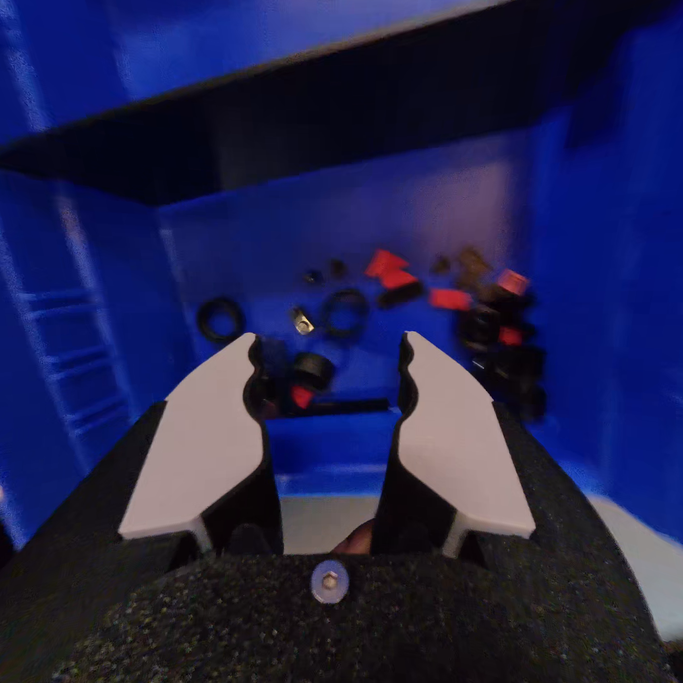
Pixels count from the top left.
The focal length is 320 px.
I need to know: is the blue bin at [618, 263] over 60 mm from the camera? yes
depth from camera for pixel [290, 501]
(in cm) approx. 20.9 cm
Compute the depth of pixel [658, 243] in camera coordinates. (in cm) approx. 9.2 cm
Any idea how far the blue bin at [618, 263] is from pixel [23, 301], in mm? approx. 200 mm
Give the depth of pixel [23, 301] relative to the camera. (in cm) approx. 11.3 cm
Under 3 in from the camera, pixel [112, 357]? no
